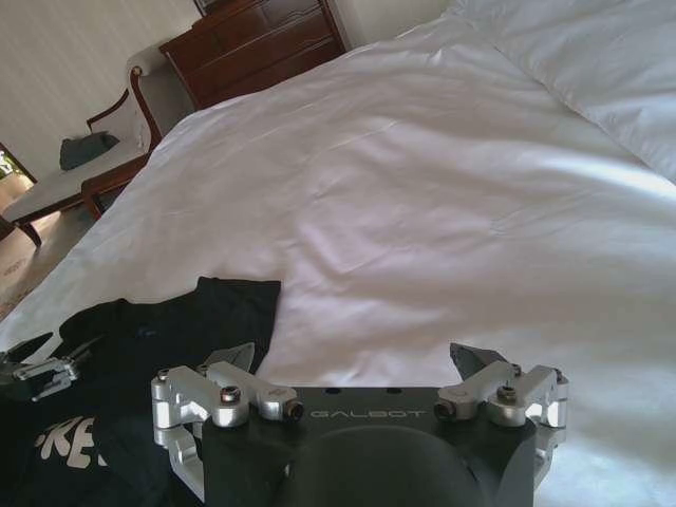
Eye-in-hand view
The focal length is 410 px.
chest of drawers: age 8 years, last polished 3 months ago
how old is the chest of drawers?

The chest of drawers is 8 years old.

Please report the distance between the lens and point (574, 25). Report lengths in mm. A rough figure will do. Use a full sentence.

The depth of point (574, 25) is 549 mm.

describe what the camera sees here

A robot gripper is held over a bed with white bedding and a black T-shirt on it, with a wooden-framed seat and a wooden chest of drawers in the background.

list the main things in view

bed, black T-shirt, gripper, second gripper's fingertips, seat, cushion, chest of drawers

Does the camera see the shirt seen at (160, 317) at a greater distance than point (613, 124)?

Yes

How far does point (633, 175) sit from the shirt seen at (160, 317), in mm? A rough figure will do. Use a full sentence.

The distance of the shirt seen at (160, 317) from point (633, 175) is about 586 mm.

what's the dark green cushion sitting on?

It's on the upholstered seat with the wooden frame.

In this picture, how far from the camera is point (557, 38), in mm? A rough figure will do. Use a full sentence.

The estimated depth of point (557, 38) from the camera is 578 mm.

